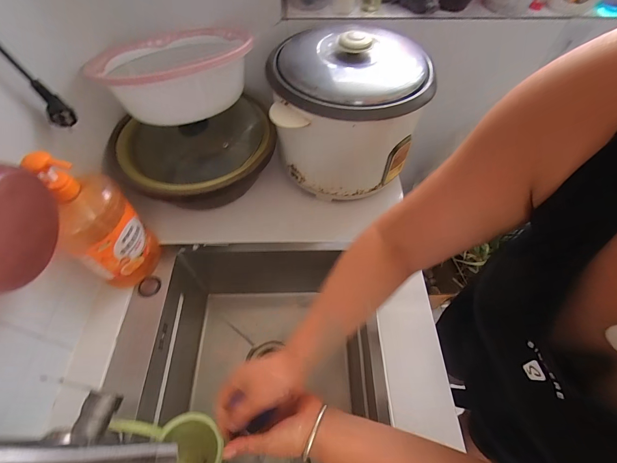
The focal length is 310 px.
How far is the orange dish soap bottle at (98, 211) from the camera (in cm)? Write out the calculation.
Edges: (35, 151), (136, 285)
Real size ≈ 26.6 cm
Size in pixels = sqrt((136 - 35)^2 + (285 - 151)^2) = 168 px
Depth = focal length * real size / size in pixels = 310 * 26.6 / 168 = 49.1 cm
